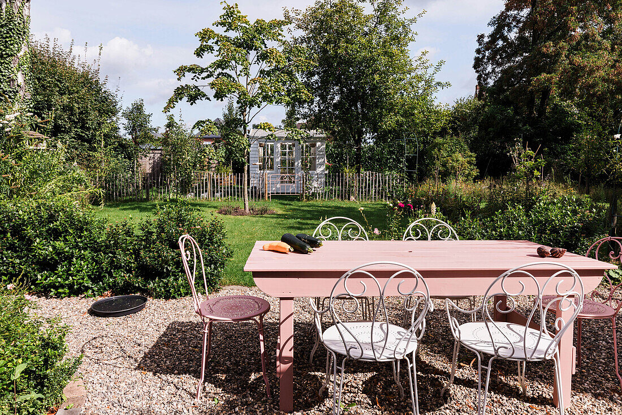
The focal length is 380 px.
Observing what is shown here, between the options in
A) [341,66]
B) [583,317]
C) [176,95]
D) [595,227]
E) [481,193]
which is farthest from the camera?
[341,66]

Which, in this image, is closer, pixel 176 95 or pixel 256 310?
pixel 256 310

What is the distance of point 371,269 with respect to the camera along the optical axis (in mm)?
2318

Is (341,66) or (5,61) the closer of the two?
(5,61)

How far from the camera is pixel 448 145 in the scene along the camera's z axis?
14656mm

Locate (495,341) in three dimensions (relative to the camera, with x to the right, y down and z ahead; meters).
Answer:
(1.13, 0.82, 2.34)

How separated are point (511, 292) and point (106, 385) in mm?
2786

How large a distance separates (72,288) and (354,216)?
6.78 meters

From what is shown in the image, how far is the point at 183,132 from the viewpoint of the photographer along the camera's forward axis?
11.8 metres

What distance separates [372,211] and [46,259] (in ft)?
26.6

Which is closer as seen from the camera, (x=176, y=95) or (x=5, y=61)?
(x=5, y=61)

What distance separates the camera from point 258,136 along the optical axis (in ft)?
57.1

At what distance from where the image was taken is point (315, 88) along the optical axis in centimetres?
1598

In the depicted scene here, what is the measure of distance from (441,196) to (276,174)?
893 cm

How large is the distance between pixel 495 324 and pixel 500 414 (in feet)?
1.84

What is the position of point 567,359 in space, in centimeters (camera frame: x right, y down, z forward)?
(169, 100, 251)

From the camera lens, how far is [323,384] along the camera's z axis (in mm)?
2646

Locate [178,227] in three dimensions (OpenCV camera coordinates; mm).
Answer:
(-1552, 233, 4484)

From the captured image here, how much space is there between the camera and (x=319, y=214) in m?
10.3

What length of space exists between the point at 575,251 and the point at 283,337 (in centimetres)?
442

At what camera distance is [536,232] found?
4988mm

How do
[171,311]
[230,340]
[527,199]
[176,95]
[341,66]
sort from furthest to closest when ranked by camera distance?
[341,66] > [176,95] > [527,199] > [171,311] > [230,340]

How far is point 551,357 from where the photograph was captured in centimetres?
217
